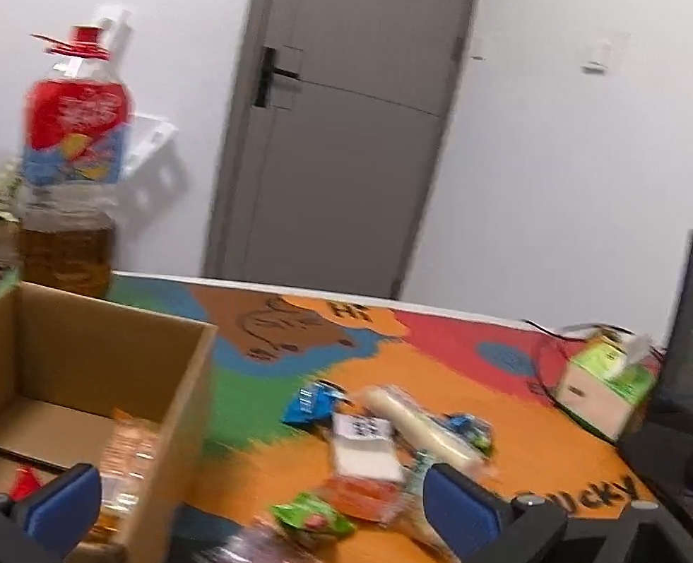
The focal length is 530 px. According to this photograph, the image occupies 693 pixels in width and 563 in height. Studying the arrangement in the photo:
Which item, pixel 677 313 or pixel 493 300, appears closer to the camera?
pixel 677 313

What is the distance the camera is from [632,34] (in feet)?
3.731

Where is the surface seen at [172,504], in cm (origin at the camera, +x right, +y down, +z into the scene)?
(-8.9, 11.5, 24.5)

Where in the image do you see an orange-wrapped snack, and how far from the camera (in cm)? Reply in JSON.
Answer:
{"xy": [131, 459], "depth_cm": 27.8}

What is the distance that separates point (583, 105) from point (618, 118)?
152mm

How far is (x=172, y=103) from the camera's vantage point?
179.9 centimetres

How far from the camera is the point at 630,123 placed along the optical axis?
1168mm

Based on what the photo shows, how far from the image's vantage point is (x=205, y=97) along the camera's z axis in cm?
182.4

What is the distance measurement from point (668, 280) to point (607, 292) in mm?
203

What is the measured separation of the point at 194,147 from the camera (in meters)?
1.887

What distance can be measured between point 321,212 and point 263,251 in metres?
0.282

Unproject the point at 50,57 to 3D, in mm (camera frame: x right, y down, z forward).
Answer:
(-1038, -866, 1592)

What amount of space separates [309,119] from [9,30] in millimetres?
1208

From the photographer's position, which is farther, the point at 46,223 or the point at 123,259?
the point at 123,259

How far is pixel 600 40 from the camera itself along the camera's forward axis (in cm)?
125.8

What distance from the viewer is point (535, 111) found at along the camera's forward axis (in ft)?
5.082

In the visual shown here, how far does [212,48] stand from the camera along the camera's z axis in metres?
1.764

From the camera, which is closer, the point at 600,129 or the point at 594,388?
the point at 594,388

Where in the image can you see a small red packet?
(27,480)

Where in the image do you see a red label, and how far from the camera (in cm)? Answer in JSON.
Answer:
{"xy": [72, 176], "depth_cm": 45.1}
